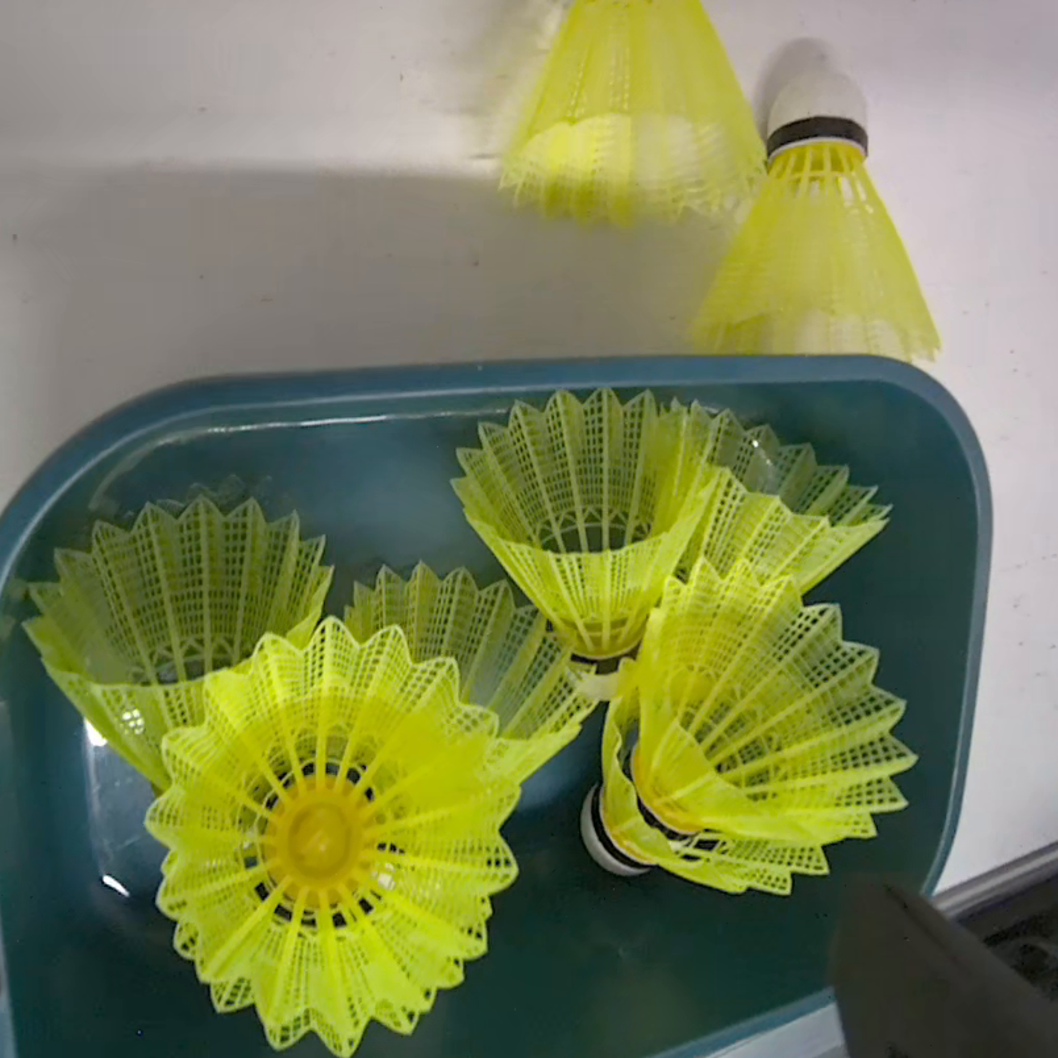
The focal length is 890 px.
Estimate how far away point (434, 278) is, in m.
0.233
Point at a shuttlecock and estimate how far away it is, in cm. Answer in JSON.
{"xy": [330, 809], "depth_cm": 18.6}
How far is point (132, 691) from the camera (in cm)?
17.2
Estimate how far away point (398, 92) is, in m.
0.221
